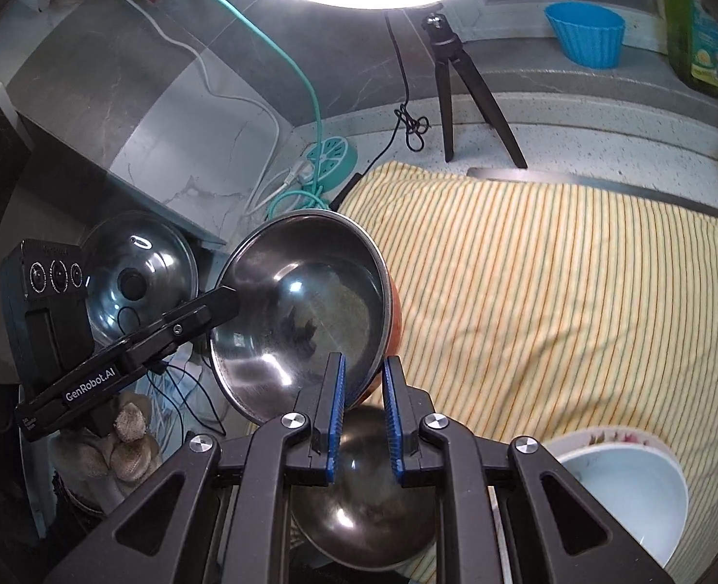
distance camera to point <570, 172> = 0.272 m
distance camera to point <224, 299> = 0.154 m
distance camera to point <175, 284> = 0.570 m
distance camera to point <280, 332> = 0.171 m
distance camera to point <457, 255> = 0.287 m
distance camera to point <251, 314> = 0.168 m
